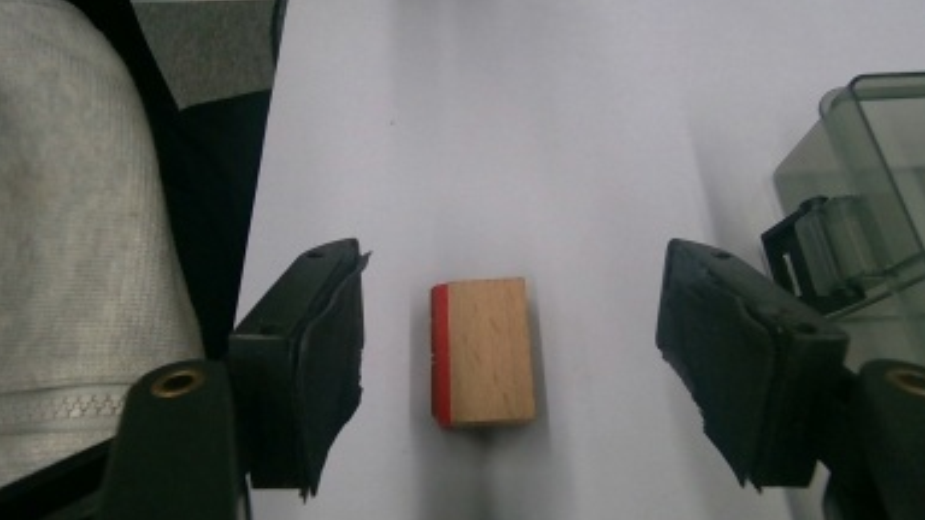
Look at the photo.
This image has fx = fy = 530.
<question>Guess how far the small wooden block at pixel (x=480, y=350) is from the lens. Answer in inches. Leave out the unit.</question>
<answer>5.1</answer>
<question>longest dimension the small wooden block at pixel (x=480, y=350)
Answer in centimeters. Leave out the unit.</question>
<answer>3.6</answer>
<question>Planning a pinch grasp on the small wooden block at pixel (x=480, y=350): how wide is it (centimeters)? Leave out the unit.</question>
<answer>2.4</answer>
